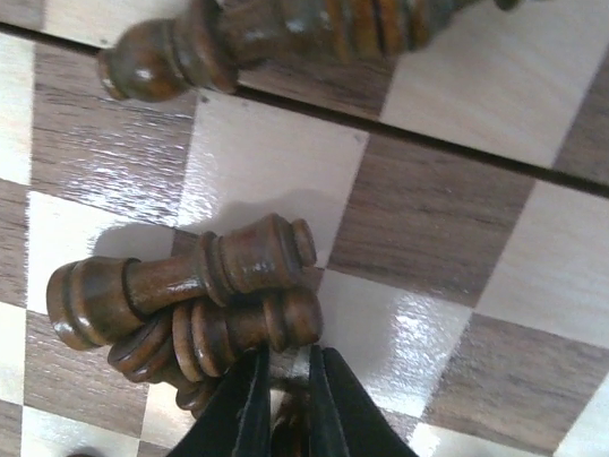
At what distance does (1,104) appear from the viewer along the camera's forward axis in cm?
7.9

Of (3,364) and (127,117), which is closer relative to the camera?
(127,117)

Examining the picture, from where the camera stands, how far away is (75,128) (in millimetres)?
80

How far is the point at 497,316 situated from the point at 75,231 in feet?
0.285

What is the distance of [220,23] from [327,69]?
2.0 centimetres

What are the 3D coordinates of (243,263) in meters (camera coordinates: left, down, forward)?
(0.010, 0.006, 0.075)

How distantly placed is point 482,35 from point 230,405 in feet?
0.229

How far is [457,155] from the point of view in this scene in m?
0.079

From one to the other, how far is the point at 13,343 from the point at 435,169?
0.101 metres

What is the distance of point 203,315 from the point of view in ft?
0.264

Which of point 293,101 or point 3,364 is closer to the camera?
point 293,101

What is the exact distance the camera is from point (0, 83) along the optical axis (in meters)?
0.077

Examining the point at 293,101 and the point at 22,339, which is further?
the point at 22,339

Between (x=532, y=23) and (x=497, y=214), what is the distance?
32mm

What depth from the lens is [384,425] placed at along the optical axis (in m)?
0.062

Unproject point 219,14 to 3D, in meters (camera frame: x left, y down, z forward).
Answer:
(0.012, -0.031, 0.063)

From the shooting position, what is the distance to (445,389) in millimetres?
98

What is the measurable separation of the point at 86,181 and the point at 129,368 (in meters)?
0.037

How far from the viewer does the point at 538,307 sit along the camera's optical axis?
0.291ft

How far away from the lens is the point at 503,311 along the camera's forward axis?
0.090 m

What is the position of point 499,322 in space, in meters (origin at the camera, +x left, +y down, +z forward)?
(-0.039, 0.019, 0.091)
